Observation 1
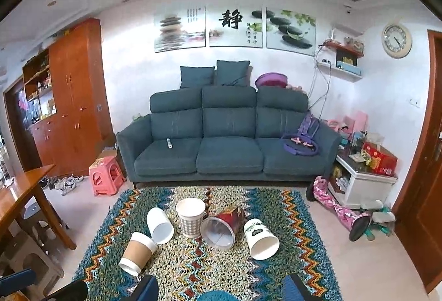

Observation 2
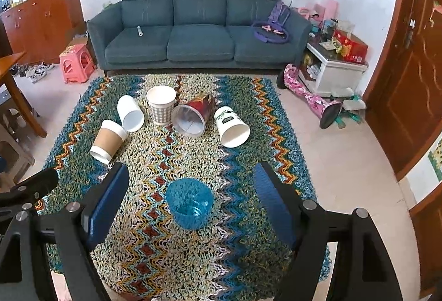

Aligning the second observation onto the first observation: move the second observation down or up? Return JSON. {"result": "down"}
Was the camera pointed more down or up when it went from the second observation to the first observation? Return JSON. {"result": "up"}
